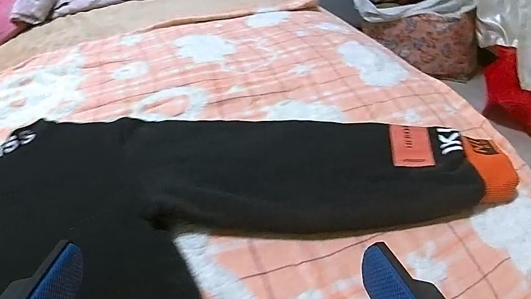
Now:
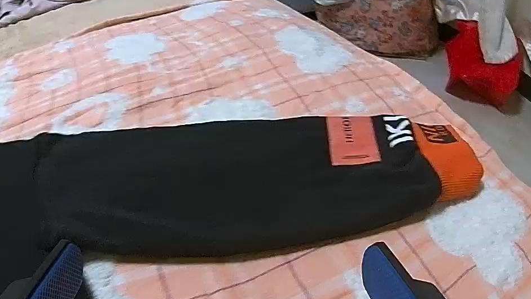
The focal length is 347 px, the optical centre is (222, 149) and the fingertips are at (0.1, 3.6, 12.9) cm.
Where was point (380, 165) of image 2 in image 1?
[434, 168]
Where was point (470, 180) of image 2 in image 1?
[508, 187]
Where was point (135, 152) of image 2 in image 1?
[224, 140]
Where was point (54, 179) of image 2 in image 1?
[143, 158]
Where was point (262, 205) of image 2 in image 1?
[338, 193]
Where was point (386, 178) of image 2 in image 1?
[439, 180]
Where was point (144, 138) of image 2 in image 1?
[230, 129]
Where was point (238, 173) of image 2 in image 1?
[317, 166]
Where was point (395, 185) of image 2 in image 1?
[446, 185]
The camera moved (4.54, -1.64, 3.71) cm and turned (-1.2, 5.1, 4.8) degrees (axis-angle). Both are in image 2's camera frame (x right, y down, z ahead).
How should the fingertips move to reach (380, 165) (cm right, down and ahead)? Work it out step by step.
Same point in image 1: (434, 168)
Lens distortion: significant, but it mostly cancels in the depth
With the camera's turn undone = (434, 168) rotated by (1.2, -5.1, -4.8) degrees = (394, 144)
Disparity in y = 144 - 165 = -21 px
Pixels from centre = 144 - 149 = -5 px
Depth = (focal length × move down - pixels from centre × move ahead) / disparity = (347 × (-1.64) - (-5) × 3.71) / (-21) = (-569.08 - (-18.55)) / (-21) = -550.53 / (-21) = 26.2 cm
Right of the camera ≈ 12.9 cm
Down from the camera ≈ 1.3 cm
From the fingertips = (right, down, depth) - fingertips = (12.9, 1.3, 26.2) - (0.1, 3.6, 12.9) = (12.8, -2.3, 13.3) cm
Between the fingers? no
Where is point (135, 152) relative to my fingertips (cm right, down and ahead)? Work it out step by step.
Same point in image 1: (224, 140)
Lens distortion: small
With the camera's turn undone = (224, 140) rotated by (1.2, -5.1, -4.8) degrees = (192, 134)
Disparity in x = 192 - 135 = 57 px
Pixels from centre = 192 - 222 = -30 px
Depth = (focal length × move right - pixels from centre × move ahead) / disparity = (347 × 4.54 - (-30) × 3.71) / 57 = (1575.38 - (-111.3)) / 57 = 1686.68 / 57 = 29.6 cm
Right of the camera ≈ -7.6 cm
Down from the camera ≈ 0.3 cm
From the fingertips = (right, down, depth) - fingertips = (-7.6, 0.3, 29.6) - (0.1, 3.6, 12.9) = (-7.7, -3.3, 16.7) cm
Between the fingers? no
